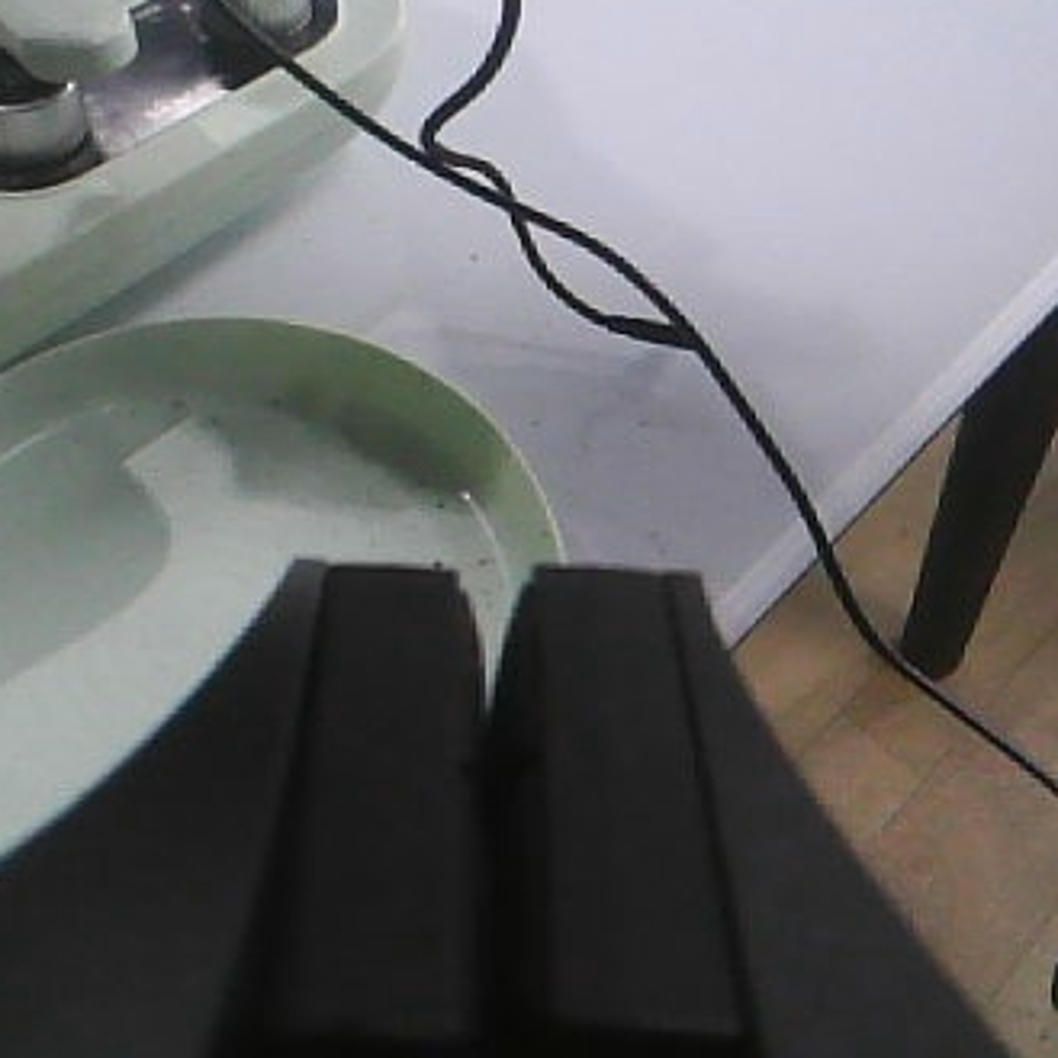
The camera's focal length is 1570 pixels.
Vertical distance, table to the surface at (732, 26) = 0.0 cm
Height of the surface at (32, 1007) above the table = 29.2 cm
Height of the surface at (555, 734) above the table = 27.8 cm
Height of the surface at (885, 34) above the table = 0.0 cm
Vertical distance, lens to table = 36.2 cm
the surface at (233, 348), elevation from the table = 1.5 cm
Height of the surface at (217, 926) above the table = 28.9 cm
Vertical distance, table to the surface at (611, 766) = 27.9 cm
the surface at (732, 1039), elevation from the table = 28.8 cm
